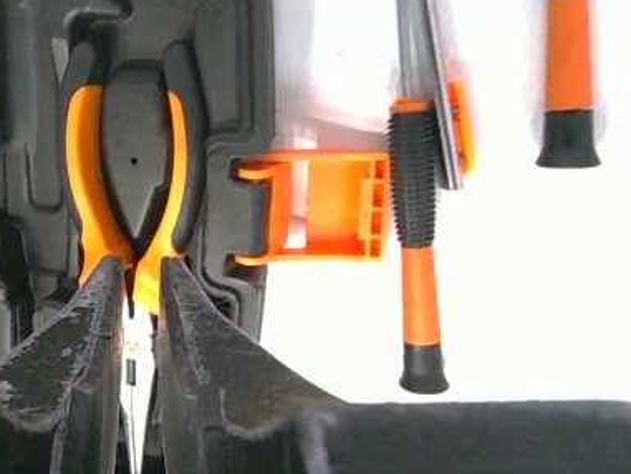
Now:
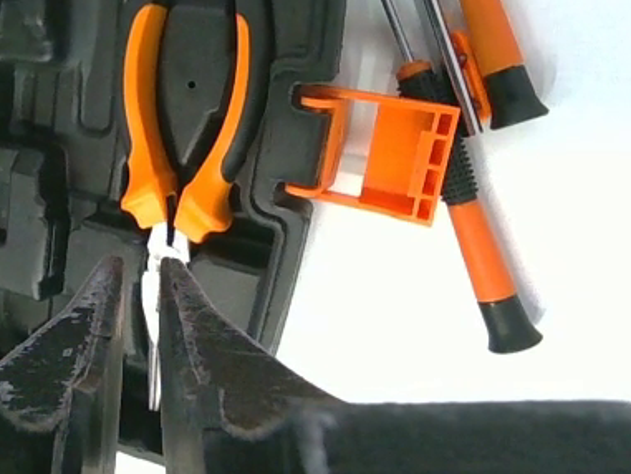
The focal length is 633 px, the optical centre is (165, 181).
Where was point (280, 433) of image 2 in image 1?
on the gripper
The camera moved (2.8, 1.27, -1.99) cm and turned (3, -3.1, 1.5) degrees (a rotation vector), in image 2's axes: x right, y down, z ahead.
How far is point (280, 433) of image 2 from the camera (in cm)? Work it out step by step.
Match in image 1: it moves with the camera, so can't triangulate
Depth by eye ≈ 3.6 cm
